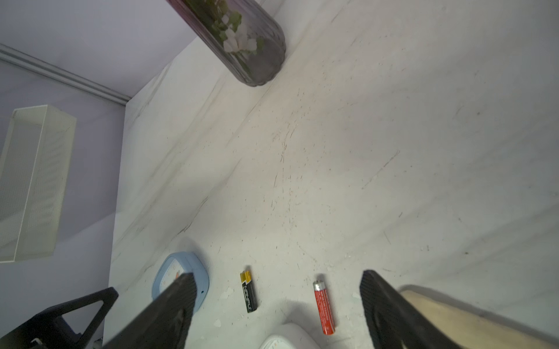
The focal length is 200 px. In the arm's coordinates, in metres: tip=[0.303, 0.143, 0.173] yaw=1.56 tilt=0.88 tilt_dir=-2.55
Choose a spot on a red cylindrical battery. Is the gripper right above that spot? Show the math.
Red cylindrical battery: at (323, 302)
Spot straight below the gripper: (355, 247)
Gap right in the picture ≈ -0.036 m
Gap up in the picture ≈ -0.056 m
Picture right, in the arm's axes = (cos(yaw), sin(yaw)) = (cos(1.56), sin(1.56)) = (0.011, 1.000)
Picture up, in the arm's axes = (-sin(yaw), cos(yaw)) = (-1.000, 0.011)
Move = gap right · picture right + gap up · picture up = -0.036 · (0.011, 1.000) + (-0.056) · (-1.000, 0.011) = (0.056, -0.037) m
New position = tip + move = (0.303, 0.143) + (0.056, -0.037) = (0.359, 0.106) m
Length of the move = √(0.056² + (-0.037)²) = 0.067 m
Lined up (within 0.02 m)? 0.067 ≥ 0.02, so no
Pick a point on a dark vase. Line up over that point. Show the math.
Dark vase: at (233, 26)
Spot straight below the gripper: (355, 247)
Gap right in the picture ≈ -0.105 m
Gap up in the picture ≈ 0.254 m
Picture right, in the arm's axes = (cos(yaw), sin(yaw)) = (cos(1.56), sin(1.56)) = (0.011, 1.000)
Picture up, in the arm's axes = (-sin(yaw), cos(yaw)) = (-1.000, 0.011)
Move = gap right · picture right + gap up · picture up = -0.105 · (0.011, 1.000) + 0.254 · (-1.000, 0.011) = (-0.255, -0.102) m
New position = tip + move = (0.303, 0.143) + (-0.255, -0.102) = (0.048, 0.041) m
Length of the move = √((-0.255)² + (-0.102)²) = 0.275 m
Lined up before moving (within 0.02 m)? 0.275 ≥ 0.02, so no
